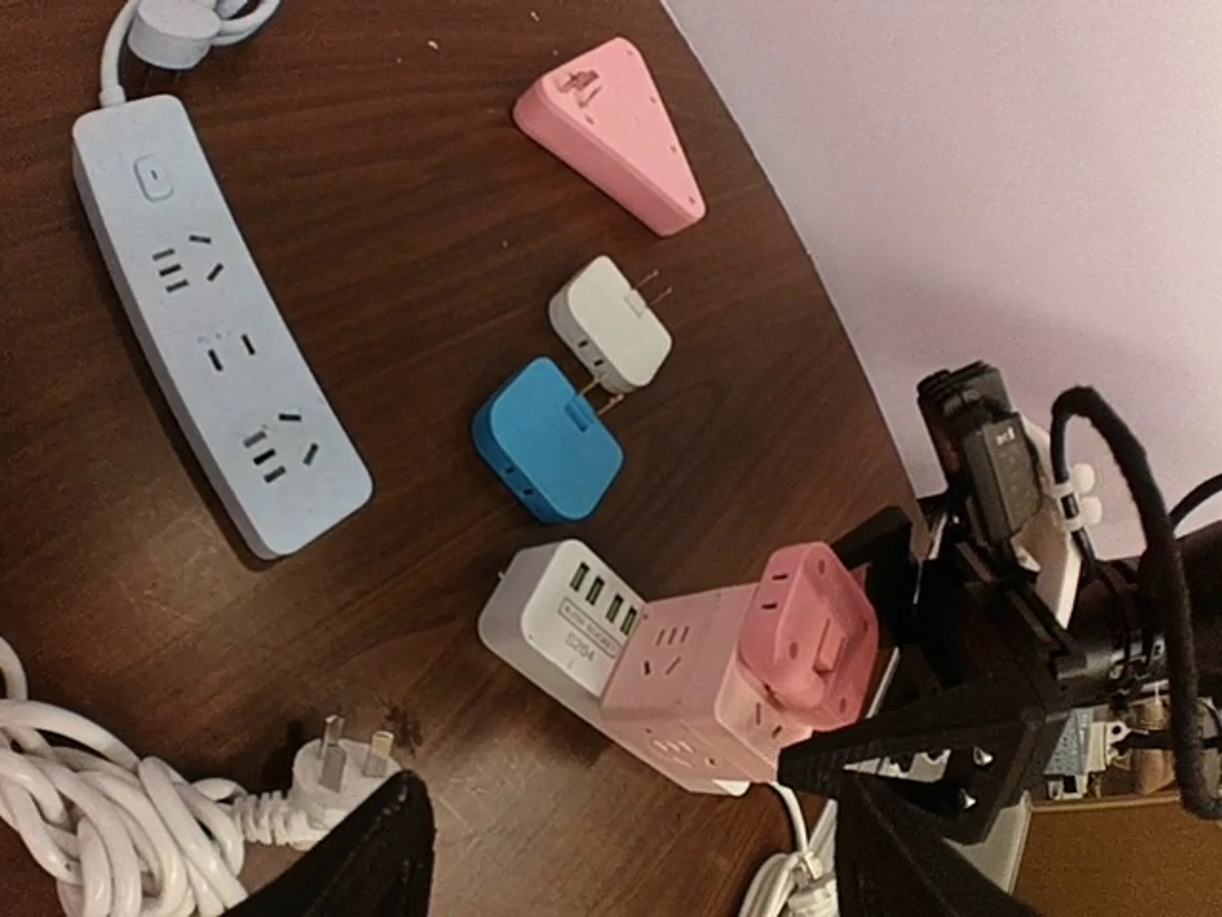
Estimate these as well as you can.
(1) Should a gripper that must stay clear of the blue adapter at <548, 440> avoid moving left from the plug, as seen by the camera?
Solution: yes
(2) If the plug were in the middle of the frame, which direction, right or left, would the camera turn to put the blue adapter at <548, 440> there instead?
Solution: left
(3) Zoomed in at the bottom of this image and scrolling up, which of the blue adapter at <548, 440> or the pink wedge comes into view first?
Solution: the blue adapter
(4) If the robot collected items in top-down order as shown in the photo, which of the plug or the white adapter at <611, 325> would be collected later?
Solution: the plug
